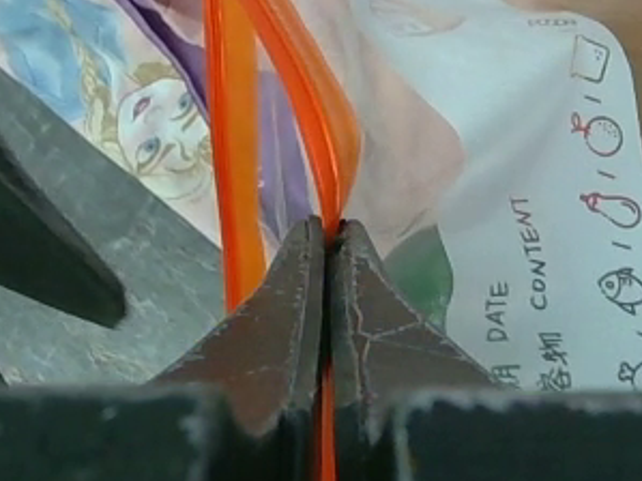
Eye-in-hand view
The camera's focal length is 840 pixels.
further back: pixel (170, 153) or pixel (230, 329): Pixel (170, 153)
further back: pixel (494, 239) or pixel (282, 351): Pixel (494, 239)
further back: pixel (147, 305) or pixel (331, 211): Pixel (147, 305)
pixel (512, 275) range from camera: 15.9 centimetres
